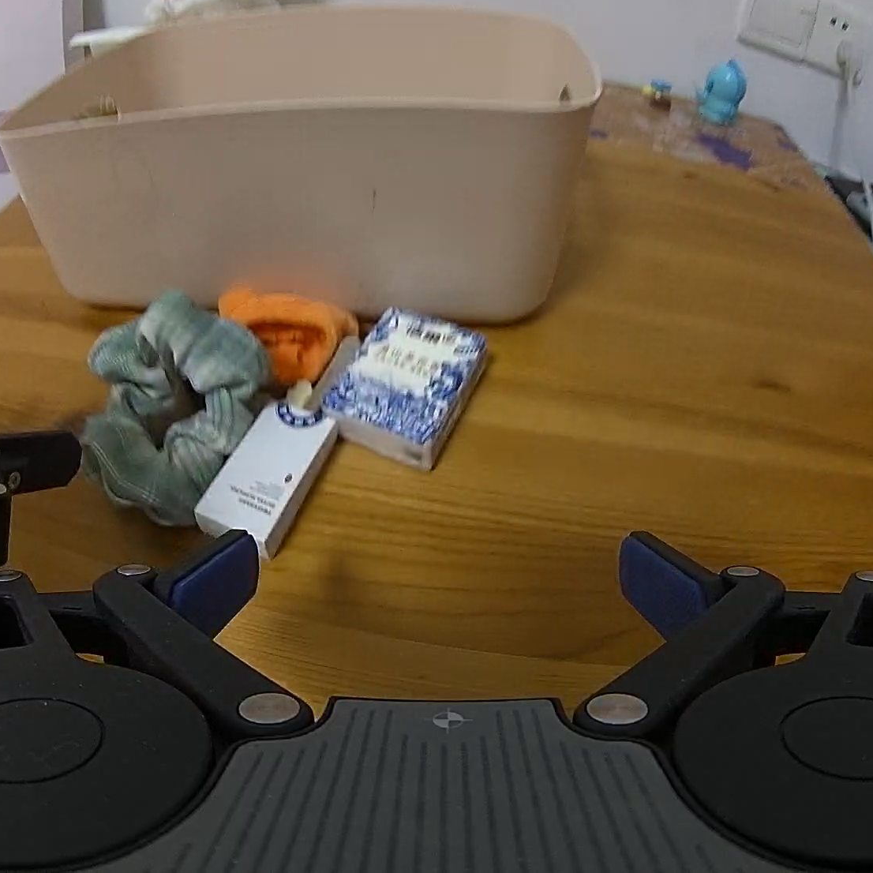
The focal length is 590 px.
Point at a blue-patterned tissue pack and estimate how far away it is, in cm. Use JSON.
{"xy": [408, 384], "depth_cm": 23.7}
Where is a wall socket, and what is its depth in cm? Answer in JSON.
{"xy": [807, 17], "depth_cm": 47.8}
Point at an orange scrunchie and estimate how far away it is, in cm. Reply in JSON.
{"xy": [290, 329], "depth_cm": 25.6}
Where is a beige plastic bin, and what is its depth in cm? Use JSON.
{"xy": [309, 179], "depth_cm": 21.6}
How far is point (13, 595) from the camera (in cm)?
6.9
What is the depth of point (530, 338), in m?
0.29
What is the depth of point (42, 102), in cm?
24.4
